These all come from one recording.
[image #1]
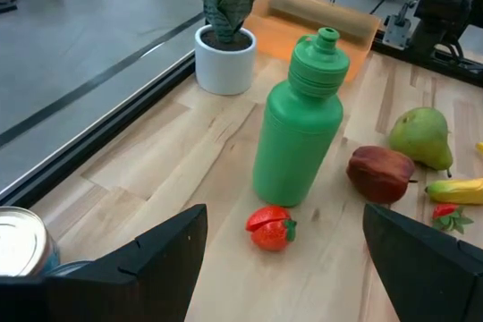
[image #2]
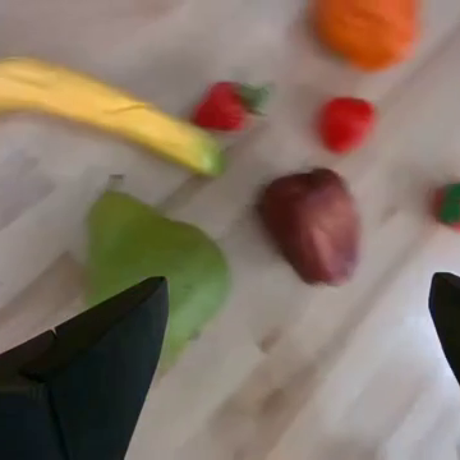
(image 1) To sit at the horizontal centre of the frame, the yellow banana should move left.
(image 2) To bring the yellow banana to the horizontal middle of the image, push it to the right.
